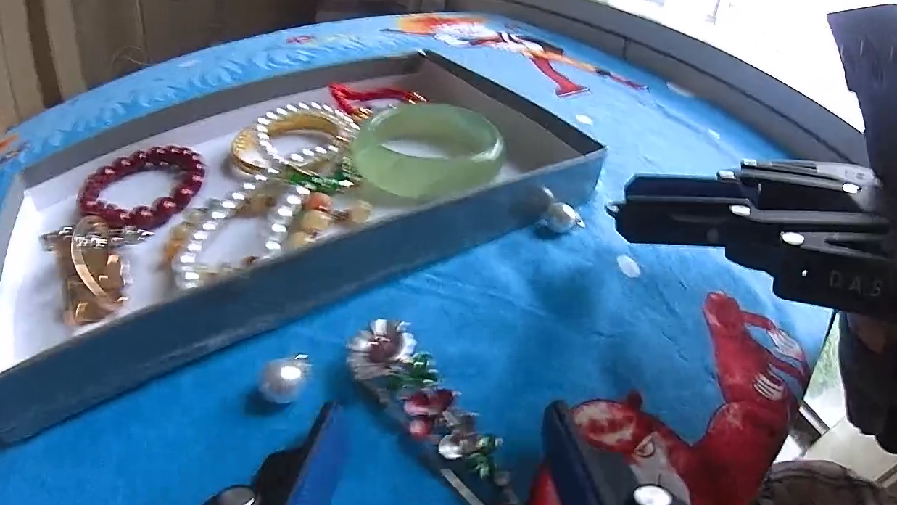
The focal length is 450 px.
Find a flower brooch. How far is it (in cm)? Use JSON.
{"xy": [401, 376], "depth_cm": 13.6}
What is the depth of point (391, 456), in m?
0.12
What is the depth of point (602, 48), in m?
0.52
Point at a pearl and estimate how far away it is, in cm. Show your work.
Pixel: (284, 376)
Edge pixels: (281, 358), (289, 402)
Apparent size = sqrt((289 - 281)^2 + (402 - 358)^2) = 45 px
True size: about 1.3 cm
Distance = focal length * true size / apparent size = 450 * 1.3 / 45 = 13.0 cm
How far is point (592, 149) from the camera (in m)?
0.21
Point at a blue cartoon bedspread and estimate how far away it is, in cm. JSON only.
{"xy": [683, 347], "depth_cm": 16.3}
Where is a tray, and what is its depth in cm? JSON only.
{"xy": [562, 164], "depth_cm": 18.9}
